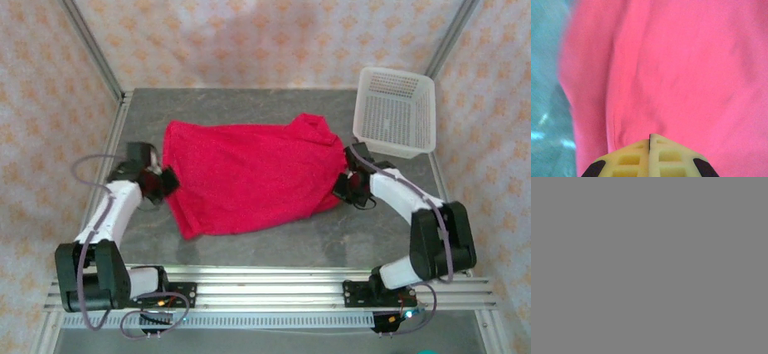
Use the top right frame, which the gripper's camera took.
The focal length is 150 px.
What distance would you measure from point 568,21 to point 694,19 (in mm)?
152

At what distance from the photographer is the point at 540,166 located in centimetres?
14.9

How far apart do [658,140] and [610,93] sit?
0.10m

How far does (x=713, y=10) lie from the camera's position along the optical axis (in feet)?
0.67

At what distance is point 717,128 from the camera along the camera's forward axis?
250 millimetres

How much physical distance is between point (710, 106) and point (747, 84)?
9.4 cm

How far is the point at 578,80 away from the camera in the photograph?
15.0cm

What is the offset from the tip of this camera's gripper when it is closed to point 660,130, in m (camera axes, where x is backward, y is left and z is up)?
(-0.108, -0.017, -0.023)

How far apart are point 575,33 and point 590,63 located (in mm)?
32

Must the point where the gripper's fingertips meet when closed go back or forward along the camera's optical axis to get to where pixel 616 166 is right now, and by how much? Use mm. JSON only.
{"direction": "back", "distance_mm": 34}

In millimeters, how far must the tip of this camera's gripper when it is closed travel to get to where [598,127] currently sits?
93

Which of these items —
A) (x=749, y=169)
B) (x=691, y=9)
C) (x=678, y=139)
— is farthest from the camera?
(x=749, y=169)

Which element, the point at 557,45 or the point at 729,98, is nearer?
the point at 557,45

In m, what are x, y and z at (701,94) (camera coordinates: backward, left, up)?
(-0.221, -0.081, -0.009)

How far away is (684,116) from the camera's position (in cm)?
21.5

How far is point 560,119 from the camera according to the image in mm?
149

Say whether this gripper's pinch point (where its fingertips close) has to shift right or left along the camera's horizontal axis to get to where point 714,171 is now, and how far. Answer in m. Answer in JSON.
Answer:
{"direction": "right", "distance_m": 0.024}

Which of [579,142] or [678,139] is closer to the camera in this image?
[579,142]

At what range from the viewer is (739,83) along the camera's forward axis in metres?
0.25

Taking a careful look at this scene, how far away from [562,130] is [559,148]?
0.065 feet

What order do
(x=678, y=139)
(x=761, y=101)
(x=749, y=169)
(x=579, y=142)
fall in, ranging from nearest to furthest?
1. (x=579, y=142)
2. (x=678, y=139)
3. (x=761, y=101)
4. (x=749, y=169)

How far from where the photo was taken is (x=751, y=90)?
0.27 metres

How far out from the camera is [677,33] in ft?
0.61

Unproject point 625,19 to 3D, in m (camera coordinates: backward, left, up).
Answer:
(-0.159, 0.024, 0.077)

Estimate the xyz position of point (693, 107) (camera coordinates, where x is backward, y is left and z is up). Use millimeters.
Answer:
(-219, -69, -29)

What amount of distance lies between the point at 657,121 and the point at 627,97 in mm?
55

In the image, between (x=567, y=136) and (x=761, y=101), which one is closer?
(x=567, y=136)
